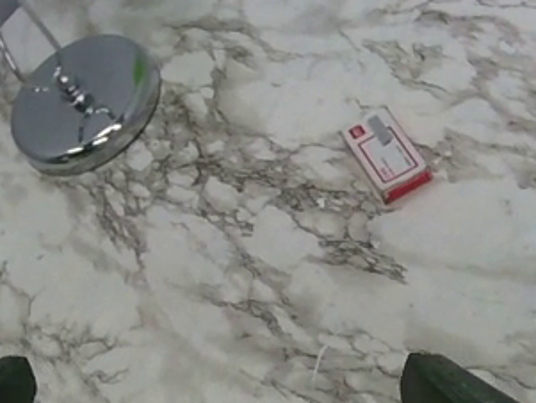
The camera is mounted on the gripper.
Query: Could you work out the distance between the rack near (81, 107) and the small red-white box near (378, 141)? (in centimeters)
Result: About 27.3 cm
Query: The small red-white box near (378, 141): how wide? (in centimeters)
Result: About 3.8 cm
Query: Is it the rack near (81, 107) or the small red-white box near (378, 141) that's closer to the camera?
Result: The small red-white box
